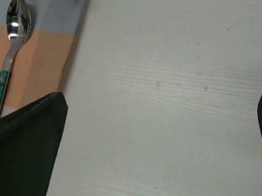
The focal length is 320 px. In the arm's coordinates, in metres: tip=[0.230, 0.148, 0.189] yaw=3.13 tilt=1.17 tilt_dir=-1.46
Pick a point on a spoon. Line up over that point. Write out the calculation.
Spoon: at (12, 47)
Going straight down, the gripper lands at: (216, 127)
Error right in the picture ≈ -0.258 m
Error up in the picture ≈ 0.106 m
Picture right, in the arm's axes = (cos(yaw), sin(yaw)) = (cos(3.13), sin(3.13)) = (-1.000, 0.012)
Picture up, in the arm's axes = (-sin(yaw), cos(yaw)) = (-0.012, -1.000)
Move = error right × picture right + error up × picture up = -0.258 × (-1.000, 0.012) + 0.106 × (-0.012, -1.000) = (0.257, -0.109) m
Target = tip + move = (0.230, 0.148) + (0.257, -0.109) = (0.487, 0.039) m
Length of the move = √(0.257² + (-0.109)²) = 0.279 m
Lined up already (within 0.02 m)? 0.279 ≥ 0.02, so no
